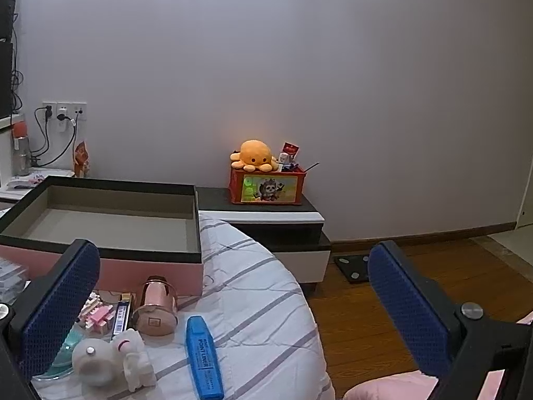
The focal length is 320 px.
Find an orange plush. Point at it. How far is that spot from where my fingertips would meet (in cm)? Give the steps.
Where the fingertips would meet: pixel (234, 241), depth ≈ 12.9 cm
Orange plush: pixel (253, 156), depth ≈ 140.3 cm
Ahead = object depth − fingertip depth = 140.3 − 12.9 = 127.4 cm
Right of the fingertips ≈ 9.4 cm
Down from the fingertips ≈ -2.0 cm
Total distance = √(ahead² + right² + down²) = √(127.4² + 9.4² + (-2.0)²) = 127.8 cm
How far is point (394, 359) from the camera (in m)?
0.952
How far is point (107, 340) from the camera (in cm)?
26.3
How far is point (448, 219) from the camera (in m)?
1.914
